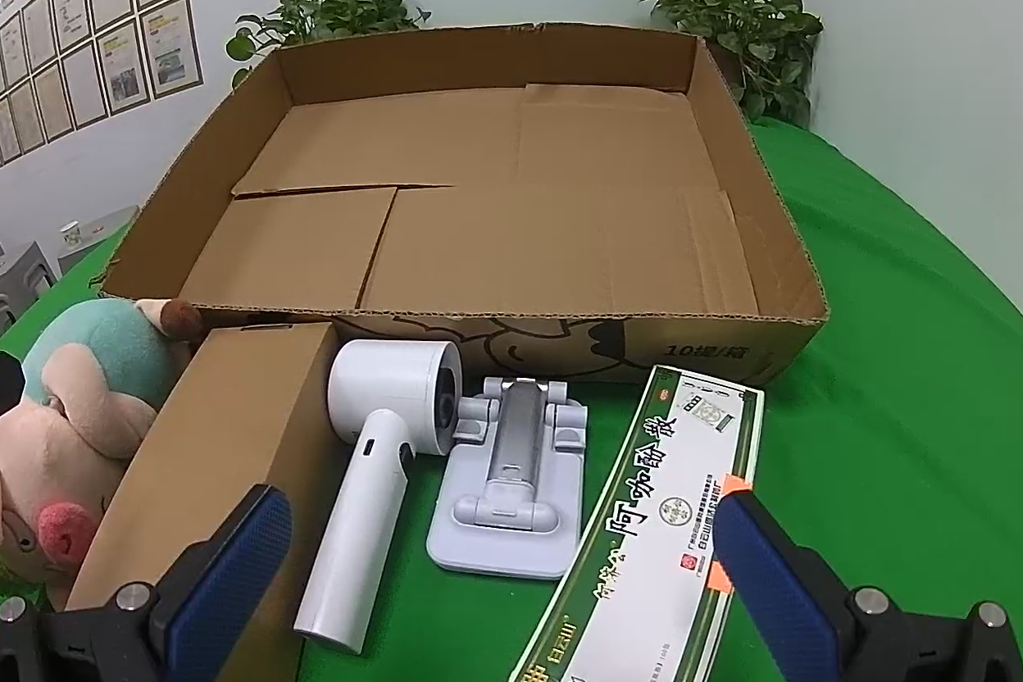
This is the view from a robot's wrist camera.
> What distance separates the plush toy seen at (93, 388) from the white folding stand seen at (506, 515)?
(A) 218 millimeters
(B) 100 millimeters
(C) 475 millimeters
A
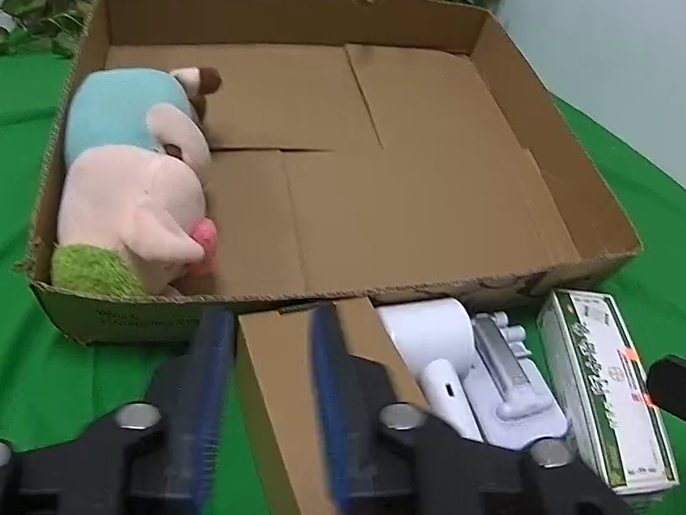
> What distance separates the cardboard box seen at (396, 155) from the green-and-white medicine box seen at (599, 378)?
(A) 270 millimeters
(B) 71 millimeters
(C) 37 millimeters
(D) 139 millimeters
A
